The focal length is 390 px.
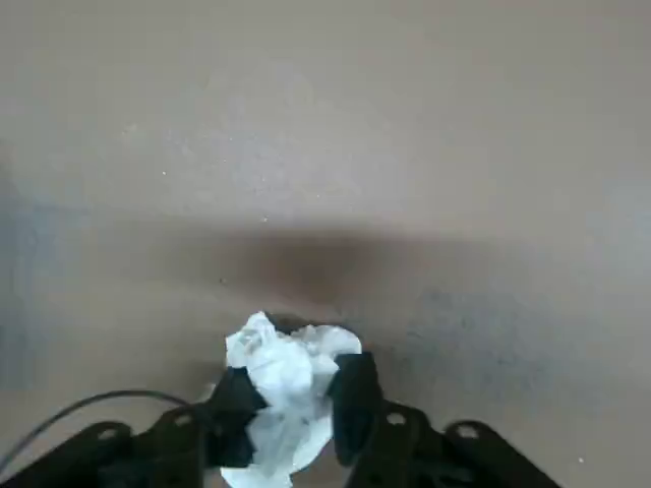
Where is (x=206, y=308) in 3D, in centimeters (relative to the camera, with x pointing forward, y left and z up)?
(17.9, 5.5, -2.8)

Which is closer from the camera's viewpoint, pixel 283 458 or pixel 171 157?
pixel 283 458

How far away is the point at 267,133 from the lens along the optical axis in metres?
0.173

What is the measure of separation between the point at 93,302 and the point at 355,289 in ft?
0.392

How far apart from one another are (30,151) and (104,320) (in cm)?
8.1

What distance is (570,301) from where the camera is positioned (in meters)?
0.184

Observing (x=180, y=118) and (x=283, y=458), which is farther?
(x=180, y=118)

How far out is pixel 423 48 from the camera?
0.172 metres

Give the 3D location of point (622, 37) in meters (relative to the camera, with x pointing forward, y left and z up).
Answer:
(0.174, -0.131, 0.094)

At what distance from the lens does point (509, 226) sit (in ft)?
0.591

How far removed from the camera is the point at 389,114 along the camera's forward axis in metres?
0.174

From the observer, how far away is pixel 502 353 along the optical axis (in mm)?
185

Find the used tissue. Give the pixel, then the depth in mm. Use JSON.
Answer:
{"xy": [287, 391], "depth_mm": 130}

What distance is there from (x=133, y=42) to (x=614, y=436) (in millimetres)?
289

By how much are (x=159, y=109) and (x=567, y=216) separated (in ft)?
0.624

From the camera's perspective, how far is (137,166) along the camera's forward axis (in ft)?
0.567

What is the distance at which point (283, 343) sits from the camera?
13.9 centimetres
